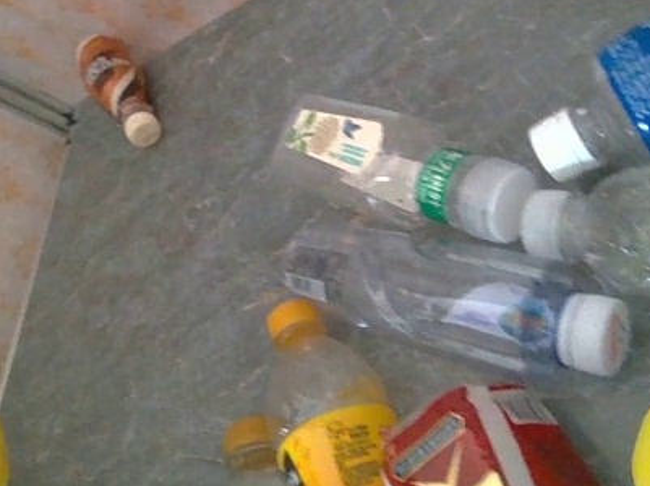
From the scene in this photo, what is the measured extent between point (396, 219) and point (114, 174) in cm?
40.8

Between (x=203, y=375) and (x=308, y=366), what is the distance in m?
0.156

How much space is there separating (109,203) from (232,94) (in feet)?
0.614

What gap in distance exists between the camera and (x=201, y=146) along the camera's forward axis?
56.6 centimetres

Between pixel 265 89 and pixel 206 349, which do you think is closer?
pixel 206 349

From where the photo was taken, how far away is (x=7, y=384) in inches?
26.05

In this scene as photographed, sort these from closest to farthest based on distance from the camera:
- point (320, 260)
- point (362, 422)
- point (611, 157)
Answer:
point (611, 157)
point (362, 422)
point (320, 260)

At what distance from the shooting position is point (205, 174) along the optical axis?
548 mm

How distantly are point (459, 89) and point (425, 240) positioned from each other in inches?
4.80

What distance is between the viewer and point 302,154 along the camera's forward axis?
0.379 m

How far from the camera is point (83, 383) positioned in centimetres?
56.5

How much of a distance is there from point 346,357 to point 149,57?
49.7 centimetres

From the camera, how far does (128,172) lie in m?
0.640

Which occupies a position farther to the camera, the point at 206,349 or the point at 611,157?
the point at 206,349

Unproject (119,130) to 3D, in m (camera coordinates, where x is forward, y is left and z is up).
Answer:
(0.691, 0.228, 0.125)

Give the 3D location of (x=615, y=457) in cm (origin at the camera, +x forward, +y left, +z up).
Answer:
(27.3, -12.2, -9.0)

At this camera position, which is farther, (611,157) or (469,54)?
(469,54)

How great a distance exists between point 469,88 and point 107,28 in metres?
0.463

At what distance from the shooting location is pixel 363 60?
46.0cm

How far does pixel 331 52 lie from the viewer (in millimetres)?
488

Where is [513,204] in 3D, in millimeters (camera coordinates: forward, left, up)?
(299, -89, 18)

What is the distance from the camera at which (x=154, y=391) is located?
0.494m

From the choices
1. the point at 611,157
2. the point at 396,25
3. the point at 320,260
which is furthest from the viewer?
the point at 396,25
